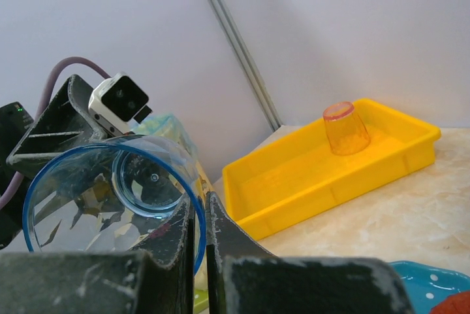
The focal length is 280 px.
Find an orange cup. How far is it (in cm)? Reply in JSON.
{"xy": [345, 127], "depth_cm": 57.5}
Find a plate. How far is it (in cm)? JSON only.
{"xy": [432, 282], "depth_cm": 30.8}
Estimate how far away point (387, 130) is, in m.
0.577
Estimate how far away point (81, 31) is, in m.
0.661
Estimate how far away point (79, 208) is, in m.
0.147
